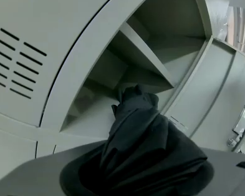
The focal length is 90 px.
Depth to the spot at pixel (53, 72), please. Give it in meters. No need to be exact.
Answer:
0.09 m.
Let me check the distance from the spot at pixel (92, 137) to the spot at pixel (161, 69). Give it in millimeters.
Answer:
232 mm.
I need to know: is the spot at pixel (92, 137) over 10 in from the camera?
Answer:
No.
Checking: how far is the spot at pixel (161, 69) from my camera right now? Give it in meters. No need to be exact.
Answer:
0.24 m.
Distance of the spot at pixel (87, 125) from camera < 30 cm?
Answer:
Yes.
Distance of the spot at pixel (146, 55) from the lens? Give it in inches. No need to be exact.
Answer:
8 in.
